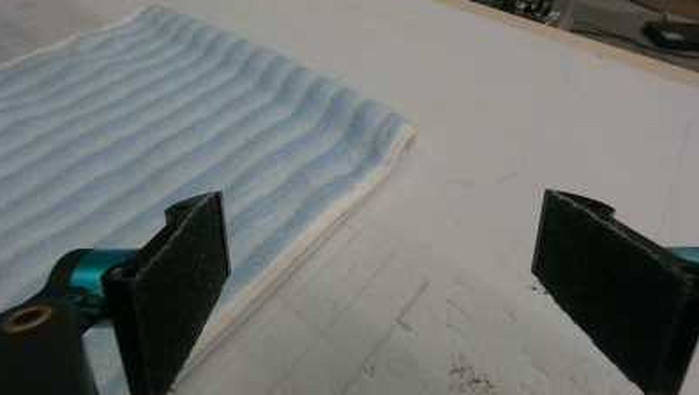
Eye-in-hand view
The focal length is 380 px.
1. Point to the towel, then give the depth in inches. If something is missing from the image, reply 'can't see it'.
(x=142, y=134), 8.6 in
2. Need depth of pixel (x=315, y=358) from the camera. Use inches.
5.7 in.
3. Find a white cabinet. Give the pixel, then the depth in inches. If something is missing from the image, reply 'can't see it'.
can't see it
